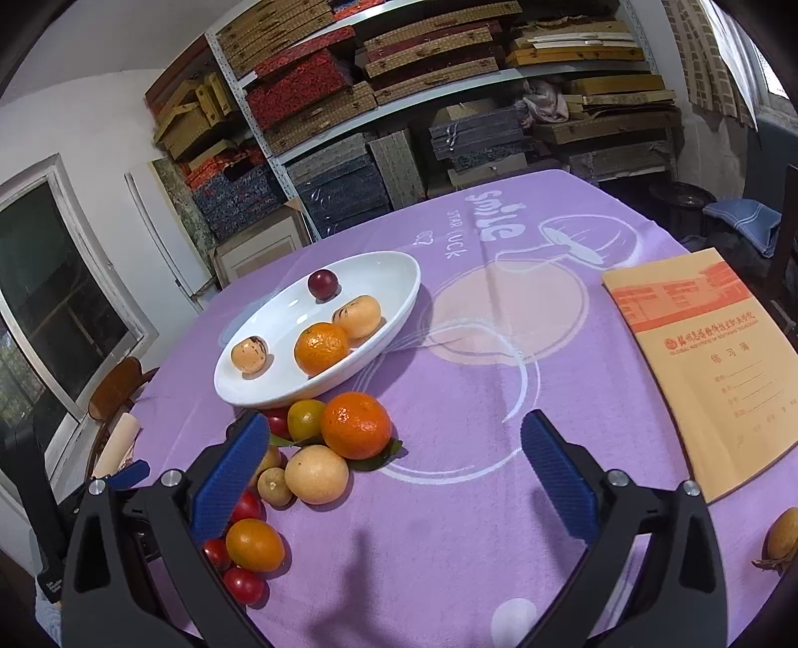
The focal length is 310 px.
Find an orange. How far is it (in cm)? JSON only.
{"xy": [355, 426], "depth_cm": 18.1}
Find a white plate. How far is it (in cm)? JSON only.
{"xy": [389, 277], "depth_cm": 35.7}
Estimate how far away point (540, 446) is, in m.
0.091
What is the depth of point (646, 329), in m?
0.170
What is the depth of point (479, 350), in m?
0.239
